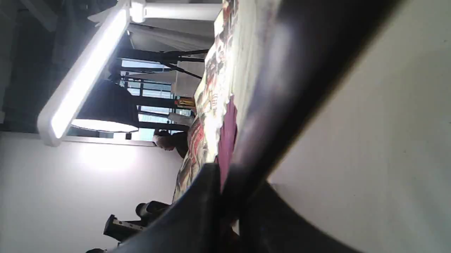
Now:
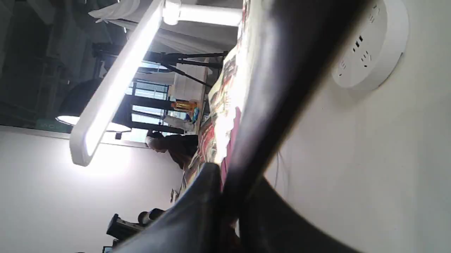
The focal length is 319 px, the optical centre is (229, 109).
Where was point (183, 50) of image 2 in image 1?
[180, 47]
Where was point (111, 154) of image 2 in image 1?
[117, 153]
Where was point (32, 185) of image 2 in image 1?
[46, 188]
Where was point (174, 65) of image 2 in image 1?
[175, 63]
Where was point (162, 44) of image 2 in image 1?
[159, 43]
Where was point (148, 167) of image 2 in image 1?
[157, 165]
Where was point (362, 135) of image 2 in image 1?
[327, 114]
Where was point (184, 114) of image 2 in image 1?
[189, 111]
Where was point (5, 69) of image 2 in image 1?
[12, 77]
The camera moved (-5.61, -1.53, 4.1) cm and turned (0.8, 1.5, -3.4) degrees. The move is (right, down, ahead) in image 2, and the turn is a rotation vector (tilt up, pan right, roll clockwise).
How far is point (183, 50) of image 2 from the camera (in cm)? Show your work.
In image 1: (180, 47)
Lens distortion: small
Without the rotation = (180, 47) rotated by (-0.8, -1.5, 3.4) degrees = (175, 48)
Shift in x = 175 - 183 = -8 px, too small to triangulate
Depth by eye ≈ 303.5 cm
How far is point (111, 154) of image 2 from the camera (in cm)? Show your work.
In image 1: (117, 153)
Lens distortion: small
Without the rotation = (117, 153) rotated by (-0.8, -1.5, 3.4) degrees = (105, 151)
Shift in x = 105 - 111 = -6 px, too small to triangulate
Depth by eye ≈ 438.7 cm
